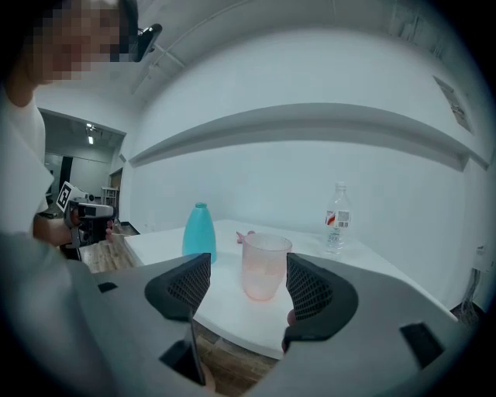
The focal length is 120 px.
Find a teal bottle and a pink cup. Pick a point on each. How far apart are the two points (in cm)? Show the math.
Teal bottle: pixel (198, 240), depth: about 23.3 cm
Pink cup: pixel (271, 244), depth: about 19.8 cm
Difference across the image: about 14.8 cm
Depth difference = 23.3 - 19.8 = 3.5 cm
Total distance = sqrt(difference across the image^2 + depth difference^2) = sqrt(14.8^2 + 3.5^2) = 15.2 cm
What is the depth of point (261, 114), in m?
0.689
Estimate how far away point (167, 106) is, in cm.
121.7
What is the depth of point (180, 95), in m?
1.106
